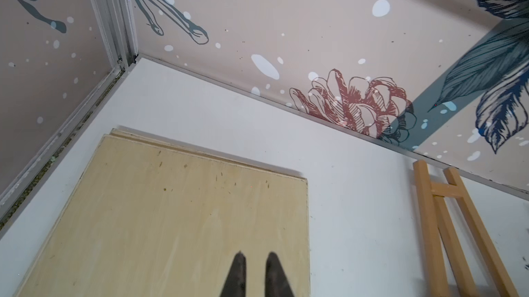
Relative to my fingers, the plywood board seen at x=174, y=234 is on my left.
The approach depth from the fingertips to the plywood board is about 136 mm.
